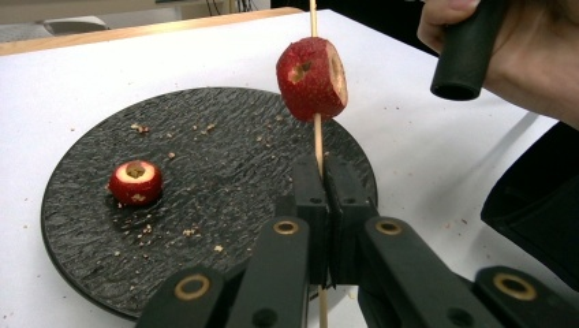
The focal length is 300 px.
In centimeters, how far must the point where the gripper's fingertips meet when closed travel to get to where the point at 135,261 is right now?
10.8

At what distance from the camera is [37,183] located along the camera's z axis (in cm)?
20.3

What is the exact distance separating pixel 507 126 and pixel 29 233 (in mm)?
431

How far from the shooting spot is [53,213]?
0.530 ft

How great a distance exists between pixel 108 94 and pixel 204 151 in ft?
0.453

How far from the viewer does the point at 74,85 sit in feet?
0.964

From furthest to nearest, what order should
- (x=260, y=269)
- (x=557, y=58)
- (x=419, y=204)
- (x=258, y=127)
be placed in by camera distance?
(x=258, y=127) > (x=419, y=204) > (x=557, y=58) > (x=260, y=269)

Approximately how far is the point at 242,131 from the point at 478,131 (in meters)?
0.247

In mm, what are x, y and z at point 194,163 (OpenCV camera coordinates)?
(-71, -1, 220)

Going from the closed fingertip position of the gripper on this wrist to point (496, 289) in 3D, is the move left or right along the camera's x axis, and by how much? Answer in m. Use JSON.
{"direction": "right", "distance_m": 0.029}

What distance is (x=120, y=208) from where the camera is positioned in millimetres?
180

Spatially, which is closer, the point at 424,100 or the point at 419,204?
the point at 419,204

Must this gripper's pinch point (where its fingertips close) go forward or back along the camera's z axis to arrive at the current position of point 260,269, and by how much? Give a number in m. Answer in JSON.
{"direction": "back", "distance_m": 0.056}

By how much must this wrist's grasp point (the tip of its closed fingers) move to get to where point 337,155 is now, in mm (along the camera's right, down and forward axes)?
(28, -15, 118)

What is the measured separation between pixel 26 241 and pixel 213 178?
0.370ft

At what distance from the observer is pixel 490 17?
14.1 cm

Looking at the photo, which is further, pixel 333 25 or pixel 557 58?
pixel 333 25

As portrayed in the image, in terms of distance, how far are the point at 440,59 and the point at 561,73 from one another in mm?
51

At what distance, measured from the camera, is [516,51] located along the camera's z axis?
146mm

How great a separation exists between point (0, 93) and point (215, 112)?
202mm

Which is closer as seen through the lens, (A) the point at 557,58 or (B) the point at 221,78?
(A) the point at 557,58

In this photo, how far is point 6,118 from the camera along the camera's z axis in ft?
0.813

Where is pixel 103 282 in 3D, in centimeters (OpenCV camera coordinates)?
(-8.8, 5.6, 13.9)

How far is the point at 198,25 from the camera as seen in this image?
1.562 feet

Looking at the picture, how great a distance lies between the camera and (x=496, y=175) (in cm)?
26.2

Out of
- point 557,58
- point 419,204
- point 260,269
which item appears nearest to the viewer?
point 260,269

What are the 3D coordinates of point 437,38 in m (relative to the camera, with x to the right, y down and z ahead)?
(0.083, -0.070, 0.164)
